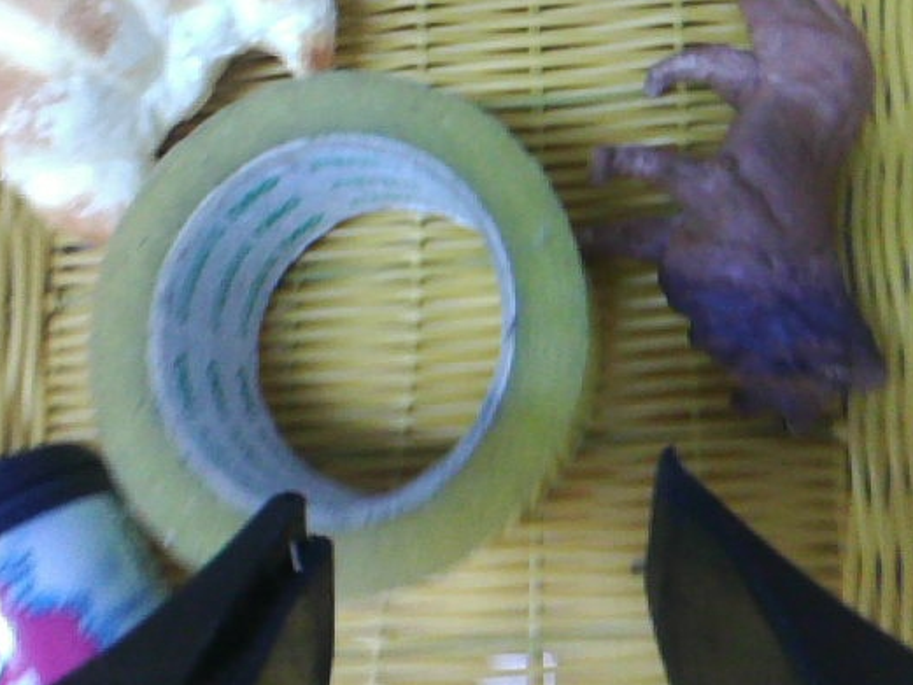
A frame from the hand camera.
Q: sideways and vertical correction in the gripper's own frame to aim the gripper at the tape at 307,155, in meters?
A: 0.040 to the left; 0.036 up
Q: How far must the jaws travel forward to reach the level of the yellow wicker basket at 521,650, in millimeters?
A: 77
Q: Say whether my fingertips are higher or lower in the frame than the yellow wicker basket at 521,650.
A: higher
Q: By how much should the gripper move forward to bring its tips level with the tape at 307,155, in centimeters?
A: 9.6
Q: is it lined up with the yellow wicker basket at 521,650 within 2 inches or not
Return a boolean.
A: false
